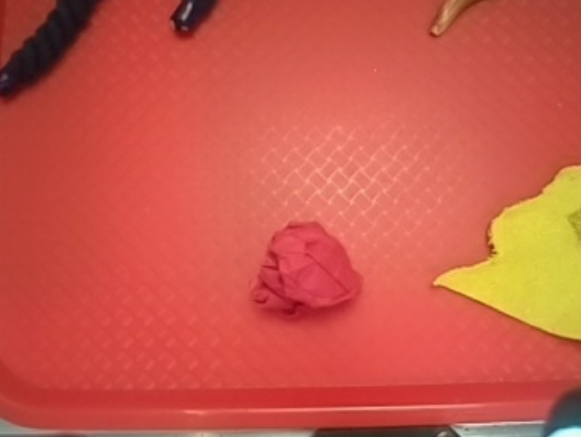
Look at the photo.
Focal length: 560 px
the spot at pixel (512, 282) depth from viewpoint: 28 cm.
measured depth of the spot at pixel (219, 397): 28 cm.
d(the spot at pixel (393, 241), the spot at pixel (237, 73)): 12 cm.
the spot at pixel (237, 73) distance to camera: 31 cm.
